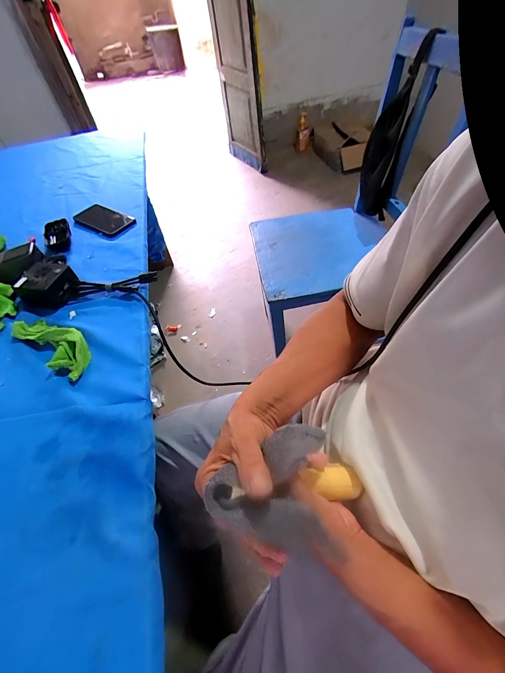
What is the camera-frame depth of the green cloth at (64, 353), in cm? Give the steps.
Edges: (14, 322), (88, 366)
Physical size parallel to the image plane ≈ 13.8 cm
Apparent size = √((88 - 14)² + (366 - 322)²) = 86 px
Focal length ≈ 300 px
Depth = focal length × physical size / apparent size = 300 × 13.8 / 86 = 48.1 cm
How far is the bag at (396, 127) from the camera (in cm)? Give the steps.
Edges: (428, 30), (367, 215)
Physical size parallel to the image plane ≈ 49.8 cm
Apparent size = √((428 - 367)² + (215 - 30)²) = 195 px
Depth = focal length × physical size / apparent size = 300 × 49.8 / 195 = 76.6 cm
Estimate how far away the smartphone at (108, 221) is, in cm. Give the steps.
Edges: (73, 216), (135, 223)
Physical size parallel to the image plane ≈ 15.5 cm
Apparent size = √((135 - 73)² + (223 - 216)²) = 62 px
Depth = focal length × physical size / apparent size = 300 × 15.5 / 62 = 75.0 cm
